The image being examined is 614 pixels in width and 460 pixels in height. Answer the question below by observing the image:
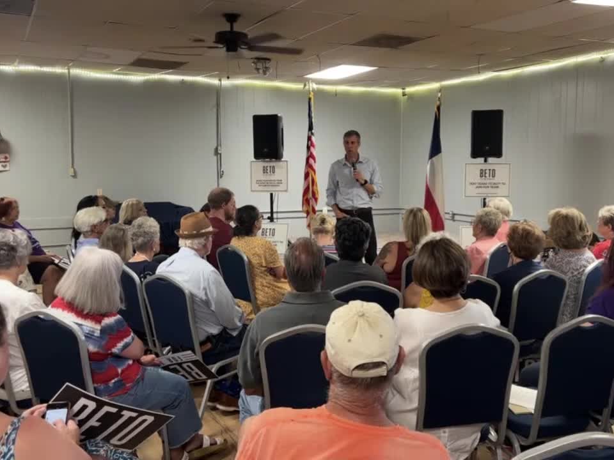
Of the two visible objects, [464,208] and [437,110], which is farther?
[464,208]

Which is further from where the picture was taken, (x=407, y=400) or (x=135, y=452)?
(x=135, y=452)

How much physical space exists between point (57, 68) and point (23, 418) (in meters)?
8.71

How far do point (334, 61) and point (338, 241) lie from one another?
495 centimetres

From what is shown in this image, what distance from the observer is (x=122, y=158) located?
989cm

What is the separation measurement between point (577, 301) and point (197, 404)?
8.57 ft

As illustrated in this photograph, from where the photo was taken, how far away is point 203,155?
10.5 m

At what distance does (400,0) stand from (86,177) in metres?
6.40

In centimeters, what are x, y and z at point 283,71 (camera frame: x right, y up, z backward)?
(-35, 234, -913)

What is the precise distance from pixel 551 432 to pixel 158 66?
25.2ft

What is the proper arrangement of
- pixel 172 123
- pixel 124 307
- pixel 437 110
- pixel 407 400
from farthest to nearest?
pixel 172 123
pixel 437 110
pixel 124 307
pixel 407 400

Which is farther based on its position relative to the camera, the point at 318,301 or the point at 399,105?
the point at 399,105

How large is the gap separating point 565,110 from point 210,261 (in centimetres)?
571

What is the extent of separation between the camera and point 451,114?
35.4 ft

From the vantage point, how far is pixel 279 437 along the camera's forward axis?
1.33m

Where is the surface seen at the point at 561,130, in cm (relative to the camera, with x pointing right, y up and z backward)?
(358, 140, -858)

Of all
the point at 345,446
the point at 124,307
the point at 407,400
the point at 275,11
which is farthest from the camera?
the point at 275,11

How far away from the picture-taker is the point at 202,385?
4477mm

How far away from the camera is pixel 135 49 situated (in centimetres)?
737

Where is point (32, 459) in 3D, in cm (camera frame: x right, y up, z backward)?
(-60, -50, -138)

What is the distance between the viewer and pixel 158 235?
4.48m

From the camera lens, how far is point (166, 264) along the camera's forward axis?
386 cm

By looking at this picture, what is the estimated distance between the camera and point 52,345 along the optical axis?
2.58 m
